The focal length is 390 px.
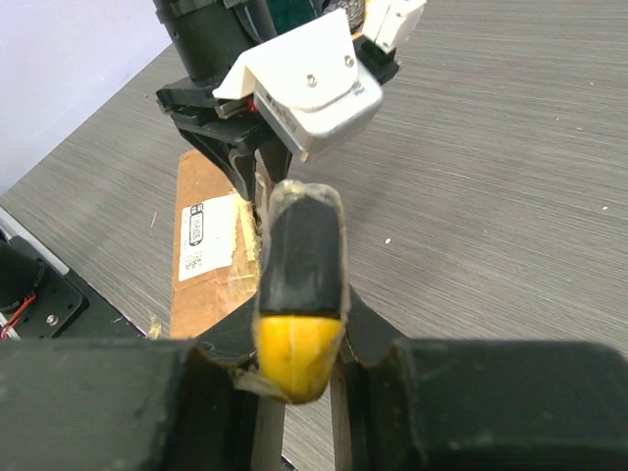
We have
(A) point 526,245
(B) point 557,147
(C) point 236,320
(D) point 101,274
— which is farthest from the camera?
(D) point 101,274

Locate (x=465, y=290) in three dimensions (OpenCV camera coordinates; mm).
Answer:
(117, 44, 299)

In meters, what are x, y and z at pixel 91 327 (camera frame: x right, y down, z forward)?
(-0.229, 0.094, 0.389)

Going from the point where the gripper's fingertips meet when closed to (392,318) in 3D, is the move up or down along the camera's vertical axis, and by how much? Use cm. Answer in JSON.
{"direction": "down", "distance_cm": 4.8}

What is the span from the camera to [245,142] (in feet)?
0.635

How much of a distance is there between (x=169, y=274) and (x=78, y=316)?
108mm

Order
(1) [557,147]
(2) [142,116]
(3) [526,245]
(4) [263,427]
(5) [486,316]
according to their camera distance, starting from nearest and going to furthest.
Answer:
(4) [263,427]
(5) [486,316]
(3) [526,245]
(1) [557,147]
(2) [142,116]

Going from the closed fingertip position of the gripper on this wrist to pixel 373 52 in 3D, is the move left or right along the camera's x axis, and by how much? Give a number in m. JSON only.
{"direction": "right", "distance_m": 0.027}

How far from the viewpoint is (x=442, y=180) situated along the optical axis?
36.4 cm

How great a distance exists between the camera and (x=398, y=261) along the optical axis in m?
0.330

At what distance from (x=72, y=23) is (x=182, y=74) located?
21.2 centimetres

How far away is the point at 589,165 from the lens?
0.327 m

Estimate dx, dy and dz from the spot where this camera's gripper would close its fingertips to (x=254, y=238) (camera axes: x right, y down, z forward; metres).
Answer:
(-0.044, -0.015, 0.144)

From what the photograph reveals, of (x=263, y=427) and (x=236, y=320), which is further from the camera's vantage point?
(x=236, y=320)

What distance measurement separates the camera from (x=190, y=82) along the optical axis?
216 mm

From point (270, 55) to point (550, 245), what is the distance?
0.265 meters

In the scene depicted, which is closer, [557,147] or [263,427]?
[263,427]

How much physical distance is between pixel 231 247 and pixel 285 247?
24.1 centimetres

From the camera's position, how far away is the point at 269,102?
0.157 metres

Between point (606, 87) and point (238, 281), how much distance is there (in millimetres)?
389

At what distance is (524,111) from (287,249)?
404 millimetres

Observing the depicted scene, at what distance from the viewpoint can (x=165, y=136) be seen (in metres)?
0.543

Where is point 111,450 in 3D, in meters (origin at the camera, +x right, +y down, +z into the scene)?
(-0.015, 0.016, 0.028)

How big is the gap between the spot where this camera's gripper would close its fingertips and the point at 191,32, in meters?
0.141

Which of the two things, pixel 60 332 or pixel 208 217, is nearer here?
pixel 208 217

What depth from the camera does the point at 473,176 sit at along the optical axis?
356 millimetres

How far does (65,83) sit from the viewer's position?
66.6 centimetres
